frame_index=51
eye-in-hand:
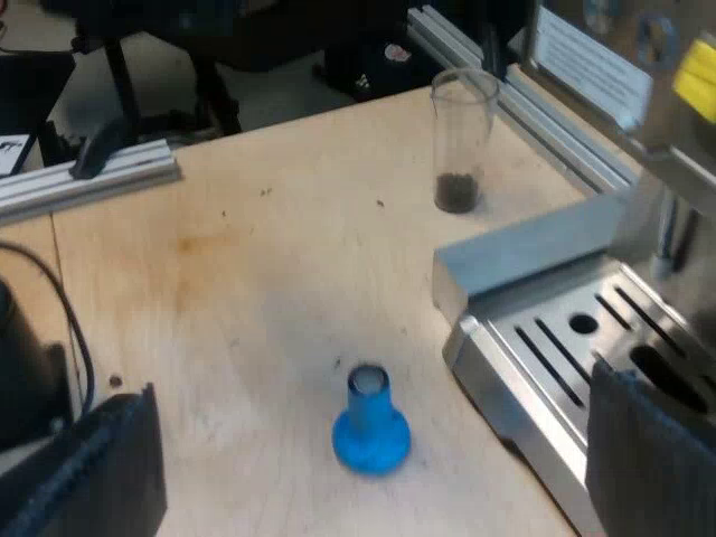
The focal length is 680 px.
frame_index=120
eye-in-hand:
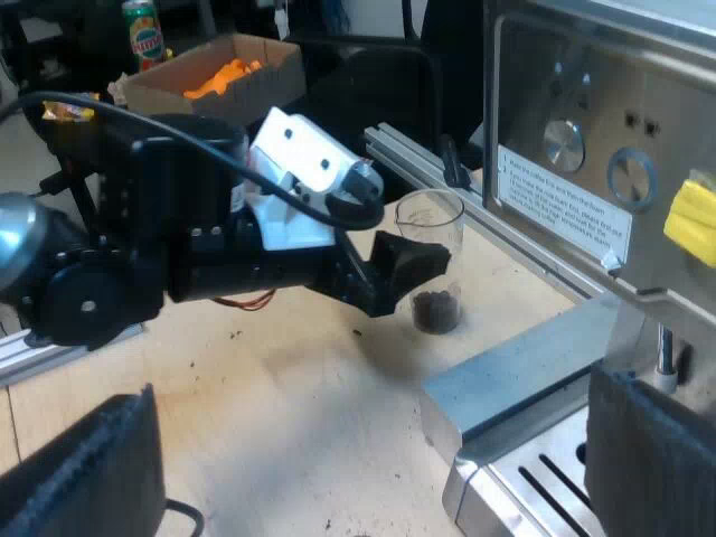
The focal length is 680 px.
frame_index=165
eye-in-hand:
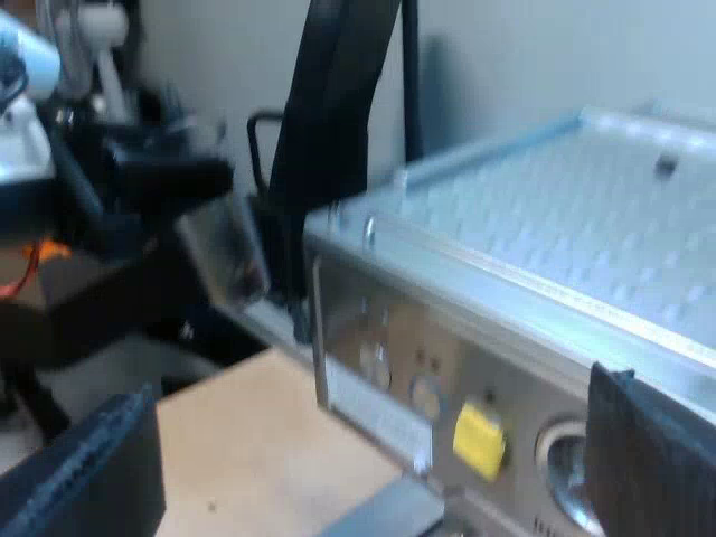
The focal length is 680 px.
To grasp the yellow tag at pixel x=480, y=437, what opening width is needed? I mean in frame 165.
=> 2.1 cm.
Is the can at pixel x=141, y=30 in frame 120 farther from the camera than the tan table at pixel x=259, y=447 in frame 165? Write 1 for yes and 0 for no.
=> 1
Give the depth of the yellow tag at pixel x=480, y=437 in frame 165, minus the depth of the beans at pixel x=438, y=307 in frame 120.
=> -30.9 cm.
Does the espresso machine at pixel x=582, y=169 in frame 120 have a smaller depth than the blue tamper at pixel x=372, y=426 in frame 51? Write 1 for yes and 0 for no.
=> 1
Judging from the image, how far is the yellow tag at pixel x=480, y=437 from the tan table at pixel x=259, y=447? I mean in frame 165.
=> 43.8 cm.
